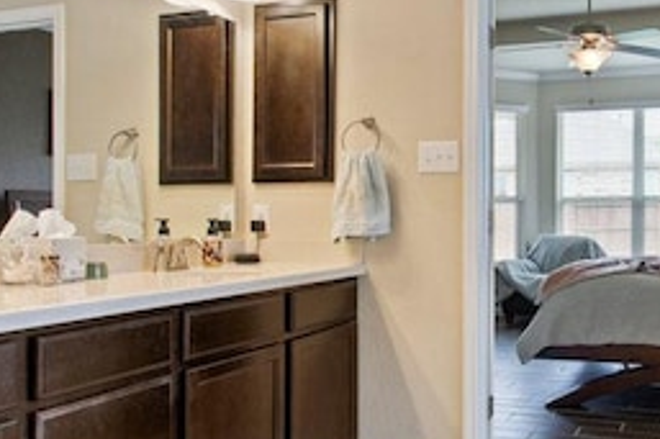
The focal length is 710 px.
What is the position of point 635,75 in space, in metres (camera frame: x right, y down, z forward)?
(3.17, -1.49, 6.79)

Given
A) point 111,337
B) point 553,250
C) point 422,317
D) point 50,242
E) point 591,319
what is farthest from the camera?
point 553,250

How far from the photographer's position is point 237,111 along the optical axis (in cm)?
314

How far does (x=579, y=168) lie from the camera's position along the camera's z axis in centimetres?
718

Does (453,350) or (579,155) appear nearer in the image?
(453,350)

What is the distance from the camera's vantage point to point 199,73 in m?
2.99

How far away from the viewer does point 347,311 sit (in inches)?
114

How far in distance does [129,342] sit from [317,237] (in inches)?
46.3

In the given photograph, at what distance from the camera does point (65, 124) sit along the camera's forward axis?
8.44 feet

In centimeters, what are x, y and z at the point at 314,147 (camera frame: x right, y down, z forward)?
(-4, -30, 297)

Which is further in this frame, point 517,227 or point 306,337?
point 517,227

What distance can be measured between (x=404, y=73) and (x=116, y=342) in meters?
1.46

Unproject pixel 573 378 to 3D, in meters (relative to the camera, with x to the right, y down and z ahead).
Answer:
(1.55, 1.00, 4.34)

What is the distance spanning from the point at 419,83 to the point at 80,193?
1256 mm

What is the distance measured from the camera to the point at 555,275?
422cm

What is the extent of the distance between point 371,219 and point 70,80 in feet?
3.72

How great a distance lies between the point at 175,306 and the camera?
2.11 metres

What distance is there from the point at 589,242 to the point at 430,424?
4313mm

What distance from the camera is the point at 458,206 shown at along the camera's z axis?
271 cm

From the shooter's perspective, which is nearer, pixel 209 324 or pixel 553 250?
pixel 209 324

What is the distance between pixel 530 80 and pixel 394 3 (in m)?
4.89

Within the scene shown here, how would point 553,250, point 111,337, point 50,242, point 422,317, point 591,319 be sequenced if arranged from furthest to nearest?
point 553,250, point 591,319, point 422,317, point 50,242, point 111,337

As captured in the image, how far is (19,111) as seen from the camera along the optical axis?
244 centimetres
